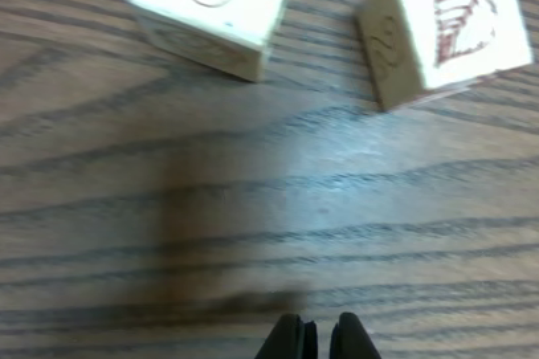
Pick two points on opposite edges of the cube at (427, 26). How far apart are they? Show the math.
Real size ≈ 4.0 cm
Edge pixels: (364, 44), (517, 2)
Size in pixels = sqrt((517 - 364)^2 + (44 - 2)^2) = 159 px
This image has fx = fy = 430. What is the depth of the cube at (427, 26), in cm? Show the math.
Depth = focal length * real size / size in pixels = 430 * 4.0 / 159 = 10.8 cm
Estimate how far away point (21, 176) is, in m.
0.11
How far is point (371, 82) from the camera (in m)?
0.13
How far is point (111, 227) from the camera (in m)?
0.12
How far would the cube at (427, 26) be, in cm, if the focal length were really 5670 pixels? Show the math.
Depth = focal length * real size / size in pixels = 5670 * 4.0 / 159 = 142.6 cm
